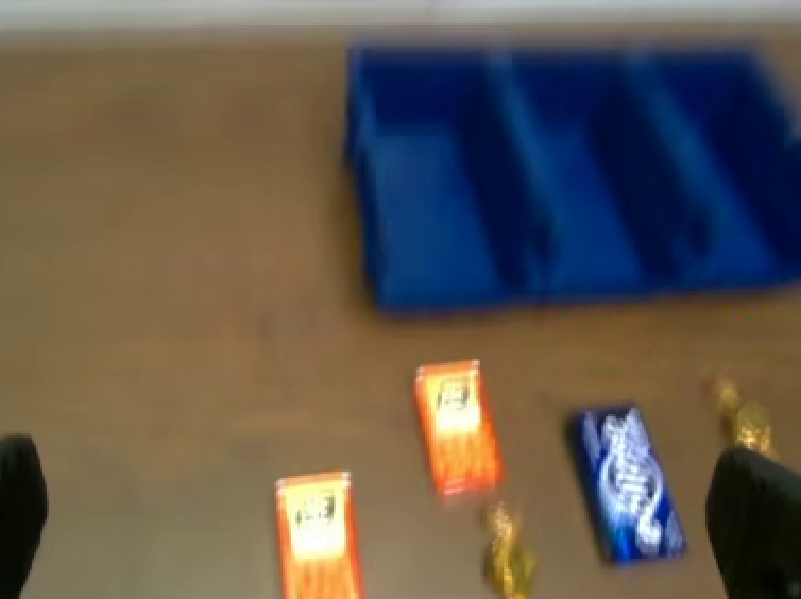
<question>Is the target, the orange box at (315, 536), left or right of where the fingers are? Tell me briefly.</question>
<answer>Left, as far as I can tell.</answer>
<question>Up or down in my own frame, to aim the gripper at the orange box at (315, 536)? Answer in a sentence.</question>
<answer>Move the gripper down.</answer>
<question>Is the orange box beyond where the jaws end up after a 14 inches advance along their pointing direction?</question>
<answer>No</answer>
